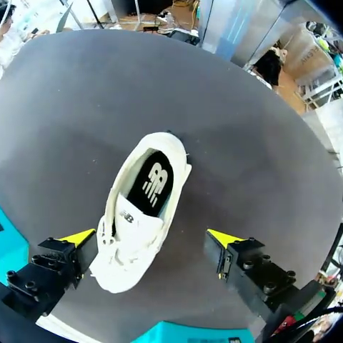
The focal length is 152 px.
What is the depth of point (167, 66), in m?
0.259
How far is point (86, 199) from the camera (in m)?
0.268
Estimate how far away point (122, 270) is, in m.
0.188
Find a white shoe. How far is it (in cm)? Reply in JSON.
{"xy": [142, 215], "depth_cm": 15.0}
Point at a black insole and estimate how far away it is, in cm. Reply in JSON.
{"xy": [153, 182], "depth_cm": 21.8}
